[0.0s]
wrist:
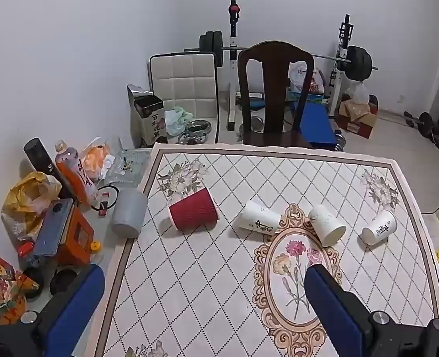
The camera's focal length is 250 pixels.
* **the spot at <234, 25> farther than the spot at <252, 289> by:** 1.27m.
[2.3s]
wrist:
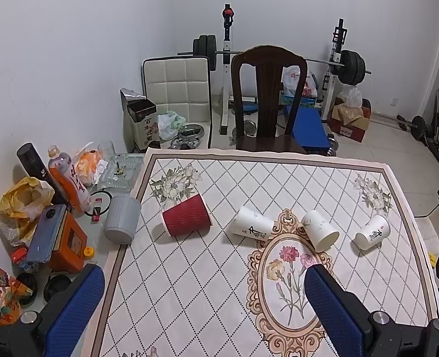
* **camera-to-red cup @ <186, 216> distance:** 0.56m.
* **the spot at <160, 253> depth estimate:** 0.56m.
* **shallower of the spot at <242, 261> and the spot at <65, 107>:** The spot at <242, 261>.
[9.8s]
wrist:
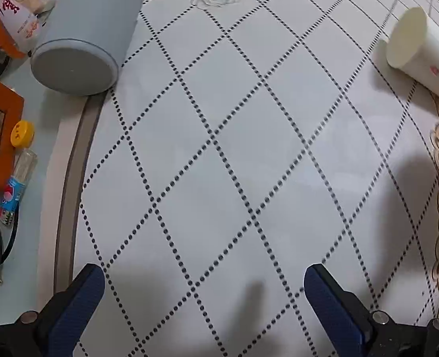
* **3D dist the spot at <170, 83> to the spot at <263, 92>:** 0.08m.
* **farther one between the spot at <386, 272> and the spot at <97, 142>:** The spot at <97, 142>.
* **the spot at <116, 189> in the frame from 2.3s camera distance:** 0.71m.
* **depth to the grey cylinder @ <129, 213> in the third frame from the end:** 0.56m.
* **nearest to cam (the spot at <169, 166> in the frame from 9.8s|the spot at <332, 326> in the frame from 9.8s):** The spot at <332, 326> in the frame from 9.8s.
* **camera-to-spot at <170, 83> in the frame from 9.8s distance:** 0.19m.
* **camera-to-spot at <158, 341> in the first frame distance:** 0.41m.
